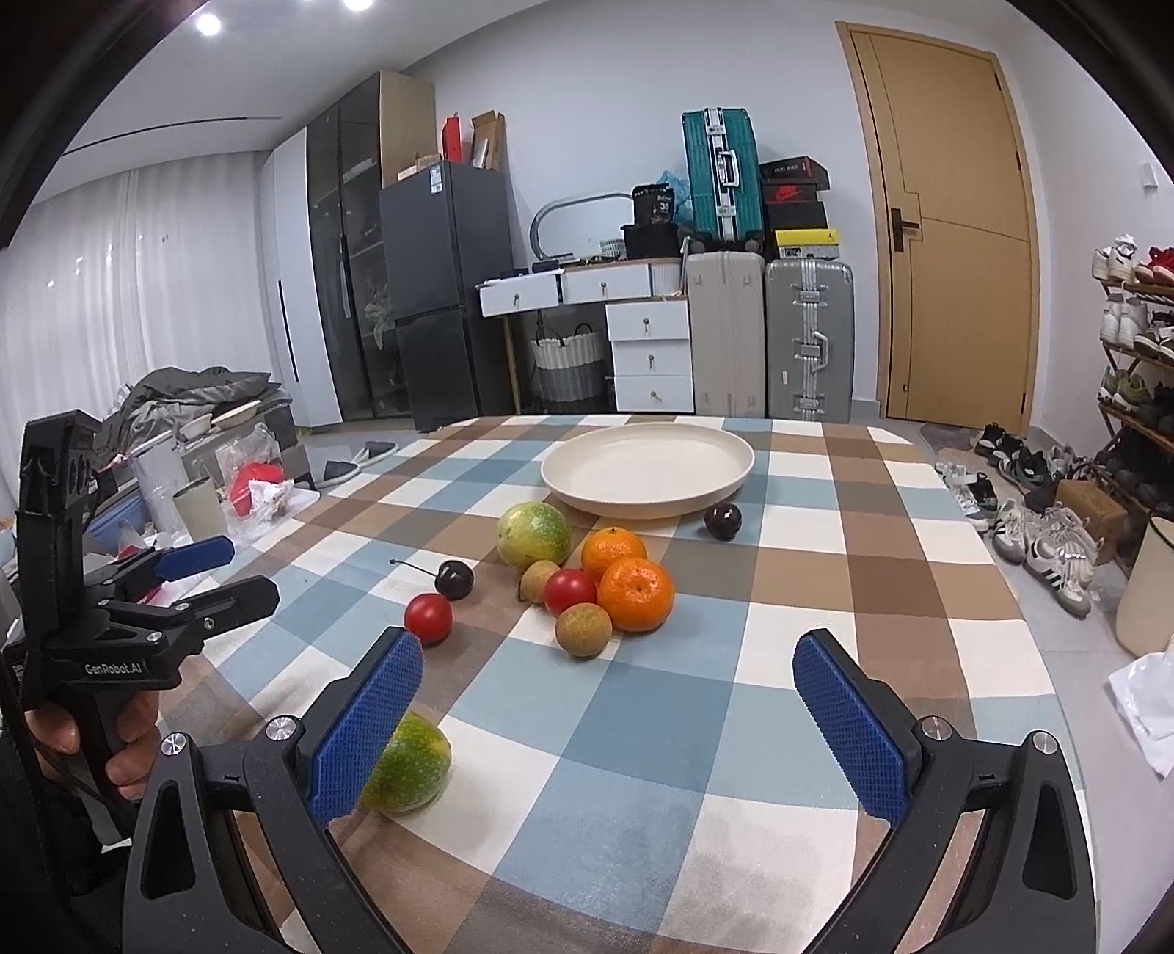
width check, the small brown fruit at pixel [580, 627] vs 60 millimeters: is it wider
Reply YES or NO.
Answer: NO
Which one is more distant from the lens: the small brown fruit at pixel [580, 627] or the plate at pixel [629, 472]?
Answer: the plate
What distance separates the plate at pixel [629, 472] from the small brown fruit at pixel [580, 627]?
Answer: 24.4 centimeters
